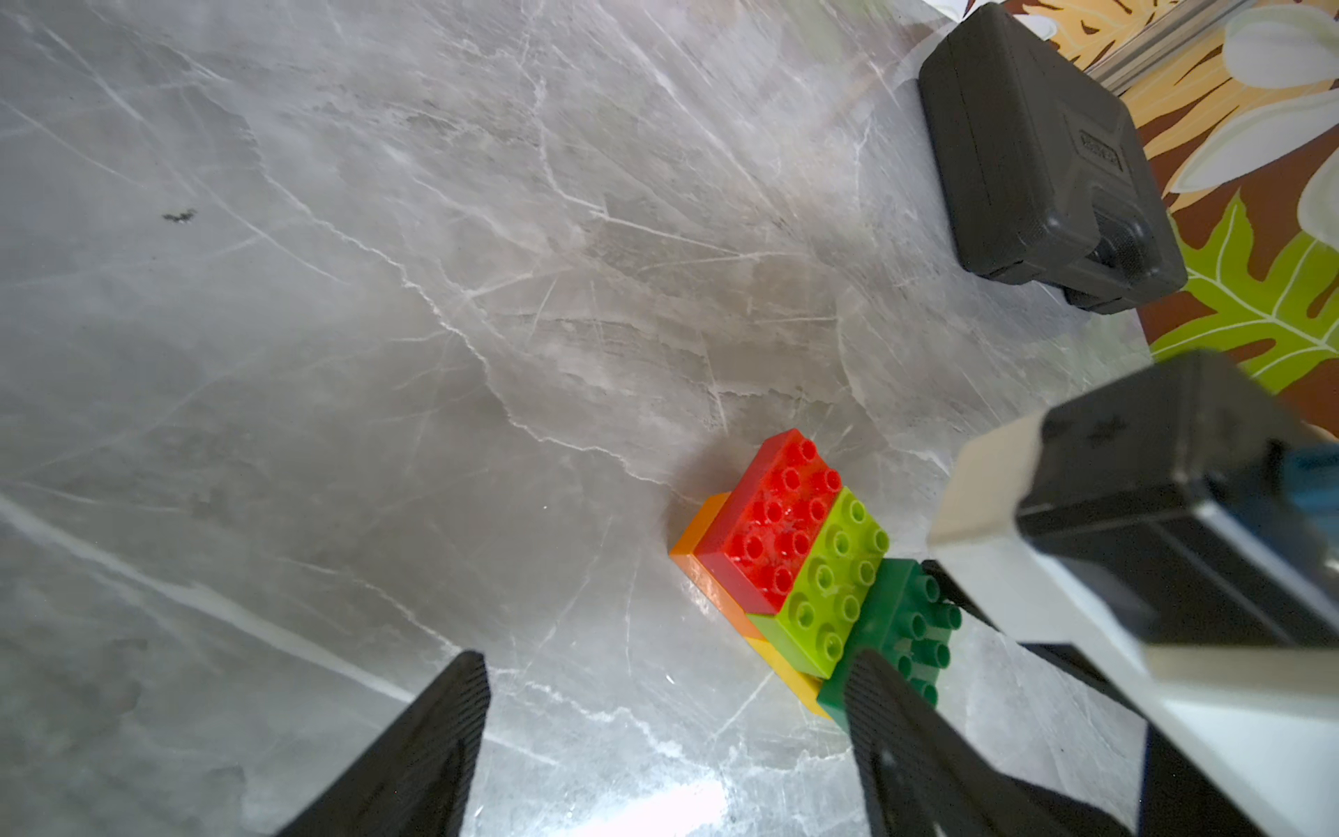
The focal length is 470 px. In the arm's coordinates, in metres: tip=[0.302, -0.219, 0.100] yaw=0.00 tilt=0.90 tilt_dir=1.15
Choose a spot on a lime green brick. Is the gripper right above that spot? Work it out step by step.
Lime green brick: pixel (806, 632)
Going straight down, the gripper lands at: (554, 638)
Gap right in the picture: about 0.084 m
Gap up in the picture: about 0.001 m
Picture right, in the arm's axes = (cos(yaw), sin(yaw)) = (cos(0.00), sin(0.00)) = (1.000, 0.000)
Picture up, in the arm's axes = (-sin(yaw), cos(yaw)) = (0.000, 1.000)
Move = gap right * picture right + gap up * picture up = 0.084 * (1.000, 0.000) + 0.001 * (0.000, 1.000) = (0.084, 0.001) m
New position = tip + move = (0.302, -0.219) + (0.084, 0.001) = (0.386, -0.218) m
Length of the move = sqrt(0.084^2 + 0.001^2) = 0.084 m
Lined up (within 0.02 m)? 0.084 >= 0.02, so no
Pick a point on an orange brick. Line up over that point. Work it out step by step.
Orange brick: pixel (681, 553)
Going straight down, the gripper lands at: (554, 638)
Gap right in the picture: about 0.047 m
Gap up in the picture: about 0.028 m
Picture right, in the arm's axes = (cos(yaw), sin(yaw)) = (cos(0.00), sin(0.00)) = (1.000, 0.000)
Picture up, in the arm's axes = (-sin(yaw), cos(yaw)) = (0.000, 1.000)
Move = gap right * picture right + gap up * picture up = 0.047 * (1.000, 0.000) + 0.028 * (0.000, 1.000) = (0.047, 0.028) m
New position = tip + move = (0.302, -0.219) + (0.047, 0.028) = (0.349, -0.191) m
Length of the move = sqrt(0.047^2 + 0.028^2) = 0.055 m
Lined up already (within 0.02 m)? 0.055 >= 0.02, so no
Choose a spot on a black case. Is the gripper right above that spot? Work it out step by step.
Black case: pixel (1057, 216)
Going straight down, the gripper lands at: (554, 638)
Gap right in the picture: about 0.300 m
Gap up in the picture: about 0.231 m
Picture right, in the arm's axes = (cos(yaw), sin(yaw)) = (cos(0.00), sin(0.00)) = (1.000, 0.000)
Picture up, in the arm's axes = (-sin(yaw), cos(yaw)) = (0.000, 1.000)
Move = gap right * picture right + gap up * picture up = 0.300 * (1.000, 0.000) + 0.231 * (0.000, 1.000) = (0.300, 0.231) m
New position = tip + move = (0.302, -0.219) + (0.300, 0.231) = (0.602, 0.012) m
Length of the move = sqrt(0.300^2 + 0.231^2) = 0.379 m
Lined up (within 0.02 m)? 0.379 >= 0.02, so no
